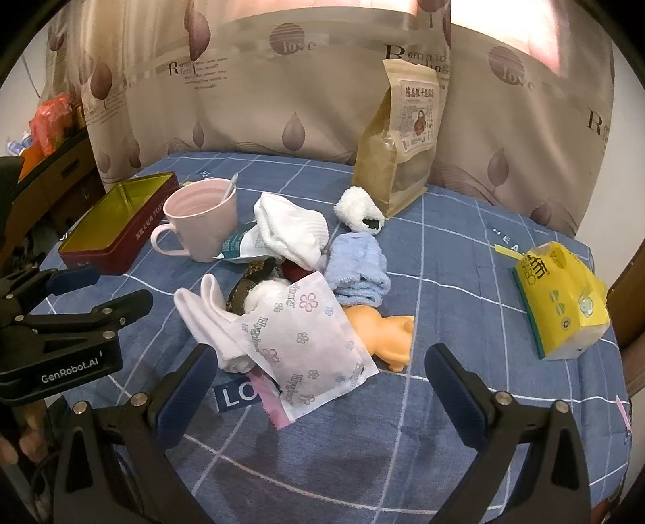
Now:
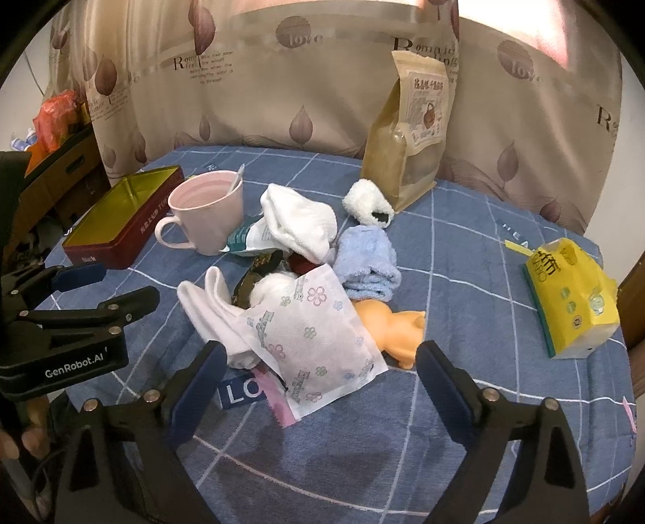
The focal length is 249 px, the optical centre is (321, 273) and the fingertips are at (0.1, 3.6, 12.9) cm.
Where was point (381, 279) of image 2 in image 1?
[371, 285]
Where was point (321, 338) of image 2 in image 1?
[312, 343]
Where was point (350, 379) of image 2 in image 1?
[341, 382]
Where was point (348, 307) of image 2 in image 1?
[339, 312]
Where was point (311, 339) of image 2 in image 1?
[303, 344]
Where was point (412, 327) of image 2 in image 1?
[401, 331]
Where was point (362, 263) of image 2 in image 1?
[352, 270]
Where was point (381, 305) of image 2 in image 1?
[371, 310]
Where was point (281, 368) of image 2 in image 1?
[275, 371]
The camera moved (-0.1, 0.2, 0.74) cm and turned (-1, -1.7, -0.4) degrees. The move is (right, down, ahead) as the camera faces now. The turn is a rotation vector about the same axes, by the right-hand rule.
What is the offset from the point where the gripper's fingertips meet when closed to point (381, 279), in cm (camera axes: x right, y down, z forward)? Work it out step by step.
In image 1: (371, 285)
Lens distortion: small
With the camera's turn undone = (371, 285) rotated by (1, 1.7, 0.4) degrees = (379, 281)
Parallax in x = 379 - 381 = -2 px, too small to triangulate
Depth ≈ 20.7 cm
Right of the camera = (x - centre x) · depth / focal length = (381 - 321) · 20.7 / 249 = 5.0 cm
Down from the camera = (y - centre y) · depth / focal length = (279 - 273) · 20.7 / 249 = 0.5 cm
Offset = (right, down, depth) - fingertips = (5.0, 0.5, 20.7) - (0.1, 3.6, 12.9) = (4.9, -3.1, 7.8) cm
Between the fingers? no
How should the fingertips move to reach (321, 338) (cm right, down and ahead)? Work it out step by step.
In image 1: (312, 343)
Lens distortion: small
With the camera's turn undone = (312, 343) rotated by (1, 1.7, 0.4) degrees = (319, 338)
Parallax in x = 319 - 321 = -2 px, too small to triangulate
Depth ≈ 16.8 cm
Right of the camera = (x - centre x) · depth / focal length = (321 - 321) · 16.8 / 249 = 0.0 cm
Down from the camera = (y - centre y) · depth / focal length = (338 - 273) · 16.8 / 249 = 4.4 cm
Offset = (right, down, depth) - fingertips = (0.0, 4.4, 16.8) - (0.1, 3.6, 12.9) = (-0.1, 0.8, 3.9) cm
Between the fingers? no
